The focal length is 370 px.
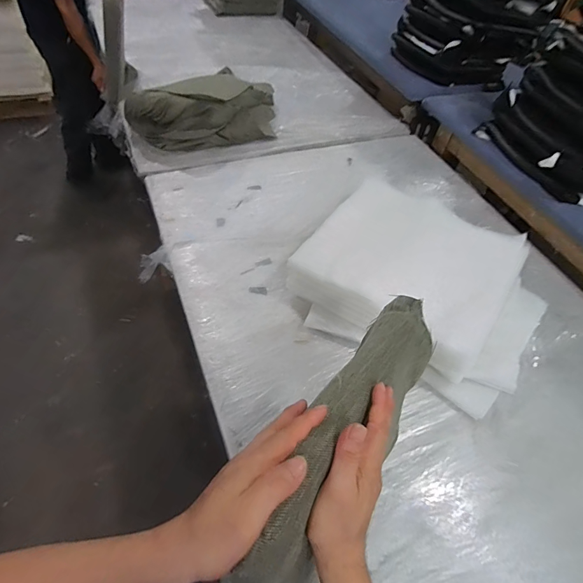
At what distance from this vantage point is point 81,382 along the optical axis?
57.49 inches

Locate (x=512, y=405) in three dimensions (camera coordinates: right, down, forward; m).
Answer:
(0.528, 0.272, 0.881)

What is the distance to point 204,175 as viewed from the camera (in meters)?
1.381

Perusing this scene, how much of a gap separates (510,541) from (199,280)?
93.9 cm

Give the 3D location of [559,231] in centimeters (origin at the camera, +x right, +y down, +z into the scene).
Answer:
(93.4, -20.7, 128.0)

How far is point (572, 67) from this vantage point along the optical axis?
120.7cm

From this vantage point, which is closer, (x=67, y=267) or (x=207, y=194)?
(x=207, y=194)

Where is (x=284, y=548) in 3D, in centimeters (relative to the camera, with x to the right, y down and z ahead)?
(-0.6, 21.3, 30.4)

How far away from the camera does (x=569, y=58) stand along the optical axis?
120.8 cm

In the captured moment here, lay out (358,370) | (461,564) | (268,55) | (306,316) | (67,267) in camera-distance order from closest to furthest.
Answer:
(358,370)
(461,564)
(306,316)
(67,267)
(268,55)

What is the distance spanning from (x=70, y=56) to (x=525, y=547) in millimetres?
2488

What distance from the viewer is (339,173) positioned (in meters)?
1.436

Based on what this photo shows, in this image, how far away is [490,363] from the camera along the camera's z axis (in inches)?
35.73

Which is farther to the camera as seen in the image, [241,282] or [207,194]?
[207,194]

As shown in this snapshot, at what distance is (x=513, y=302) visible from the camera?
3.416ft

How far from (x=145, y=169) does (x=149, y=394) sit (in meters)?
0.866

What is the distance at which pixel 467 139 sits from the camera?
4.908 ft

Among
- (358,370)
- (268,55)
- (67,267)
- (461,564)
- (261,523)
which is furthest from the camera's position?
(268,55)

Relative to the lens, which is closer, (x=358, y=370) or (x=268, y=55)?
(x=358, y=370)

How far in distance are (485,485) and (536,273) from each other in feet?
2.321

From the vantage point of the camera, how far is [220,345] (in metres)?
0.961

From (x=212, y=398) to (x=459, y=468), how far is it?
1.893 feet

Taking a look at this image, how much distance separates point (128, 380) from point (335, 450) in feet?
4.402
